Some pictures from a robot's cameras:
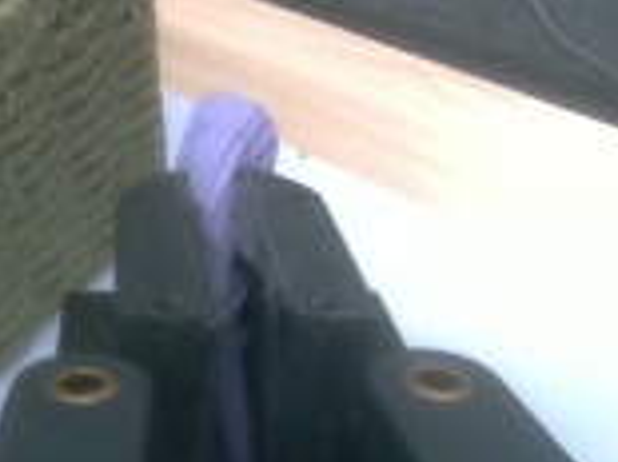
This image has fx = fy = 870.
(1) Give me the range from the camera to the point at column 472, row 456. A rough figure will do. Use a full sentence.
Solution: The point at column 472, row 456 has a depth from the camera of 66 millimeters.
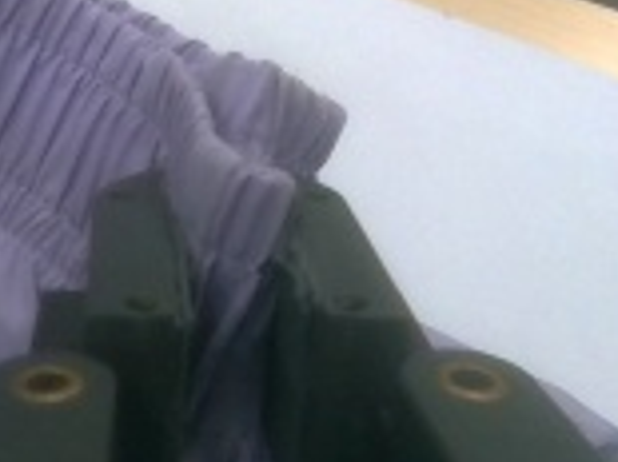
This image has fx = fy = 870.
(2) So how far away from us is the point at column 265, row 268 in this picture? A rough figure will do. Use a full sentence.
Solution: The distance from the camera to the point at column 265, row 268 comes out to 92 millimeters.
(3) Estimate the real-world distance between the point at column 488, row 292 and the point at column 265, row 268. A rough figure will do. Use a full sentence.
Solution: The vector from the point at column 488, row 292 to the point at column 265, row 268 has a length of 186 millimeters.
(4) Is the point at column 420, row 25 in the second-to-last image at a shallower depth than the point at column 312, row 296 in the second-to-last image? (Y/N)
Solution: N.
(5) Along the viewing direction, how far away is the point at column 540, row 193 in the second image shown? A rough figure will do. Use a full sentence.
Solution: The point at column 540, row 193 in the second image shown has a depth from the camera of 307 millimeters.
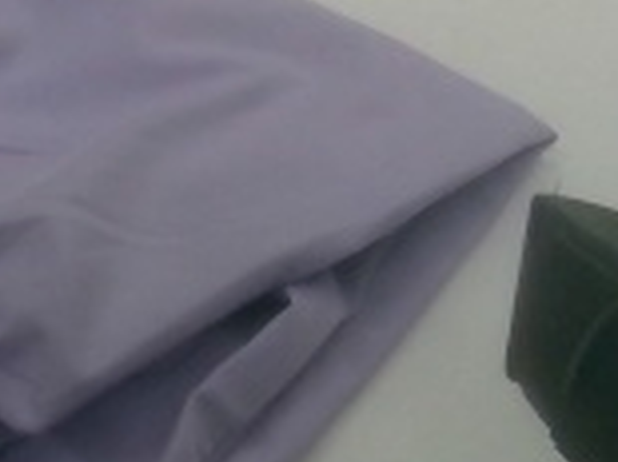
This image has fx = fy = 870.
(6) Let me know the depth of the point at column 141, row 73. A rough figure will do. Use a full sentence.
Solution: The depth at the point at column 141, row 73 is 213 millimeters.
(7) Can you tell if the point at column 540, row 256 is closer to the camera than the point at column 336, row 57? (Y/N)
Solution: Y.
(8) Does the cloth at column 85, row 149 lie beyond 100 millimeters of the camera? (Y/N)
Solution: Y.
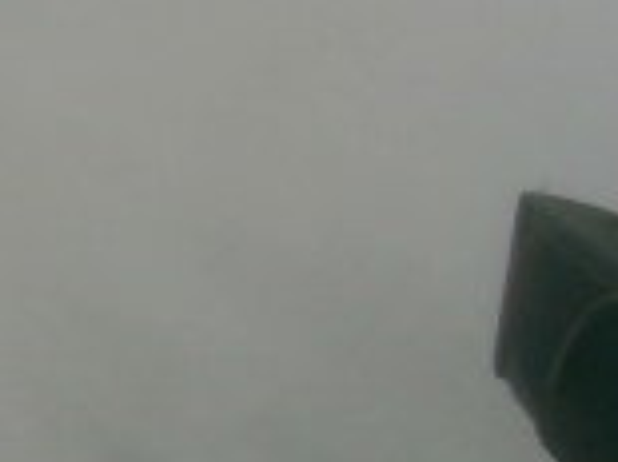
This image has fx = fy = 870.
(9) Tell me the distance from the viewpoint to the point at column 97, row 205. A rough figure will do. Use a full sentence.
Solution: From the lens, the point at column 97, row 205 is about 195 millimeters away.
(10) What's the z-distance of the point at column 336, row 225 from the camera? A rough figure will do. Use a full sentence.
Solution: The camera sees the point at column 336, row 225 at a depth of 199 millimeters.
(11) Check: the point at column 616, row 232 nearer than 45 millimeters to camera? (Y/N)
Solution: N.
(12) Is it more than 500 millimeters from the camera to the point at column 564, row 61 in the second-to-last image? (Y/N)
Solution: N.
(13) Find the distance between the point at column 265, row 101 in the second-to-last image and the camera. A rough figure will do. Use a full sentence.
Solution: The point at column 265, row 101 in the second-to-last image sits 214 millimeters from the camera.
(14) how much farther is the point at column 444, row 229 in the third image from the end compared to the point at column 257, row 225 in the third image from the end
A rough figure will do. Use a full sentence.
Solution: The additional distance from the camera to the point at column 444, row 229 in the third image from the end, beyond the point at column 257, row 225 in the third image from the end, is 195 millimeters.
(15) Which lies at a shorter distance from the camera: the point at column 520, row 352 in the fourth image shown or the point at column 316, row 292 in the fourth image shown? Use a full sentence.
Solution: Of the point at column 520, row 352 in the fourth image shown and the point at column 316, row 292 in the fourth image shown, the camera is closer to the point at column 520, row 352 in the fourth image shown.
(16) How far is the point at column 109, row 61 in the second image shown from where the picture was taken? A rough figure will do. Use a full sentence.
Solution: The point at column 109, row 61 in the second image shown lies at roughly 117 millimeters from the camera.
